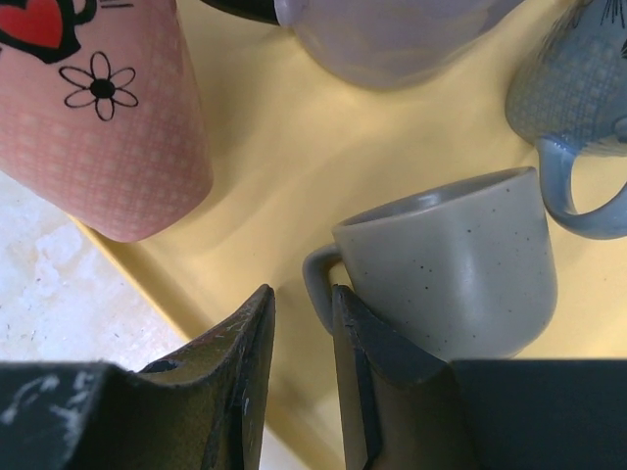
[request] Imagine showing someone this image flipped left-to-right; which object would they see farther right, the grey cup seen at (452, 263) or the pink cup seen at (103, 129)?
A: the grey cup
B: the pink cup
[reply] B
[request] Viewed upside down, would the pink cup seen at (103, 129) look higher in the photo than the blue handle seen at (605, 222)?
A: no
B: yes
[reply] A
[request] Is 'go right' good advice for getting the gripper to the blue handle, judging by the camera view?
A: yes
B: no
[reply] A
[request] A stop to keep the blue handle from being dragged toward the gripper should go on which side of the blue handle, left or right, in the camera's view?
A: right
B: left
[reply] B
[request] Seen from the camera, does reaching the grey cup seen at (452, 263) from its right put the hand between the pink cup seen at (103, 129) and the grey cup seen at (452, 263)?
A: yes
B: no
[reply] B
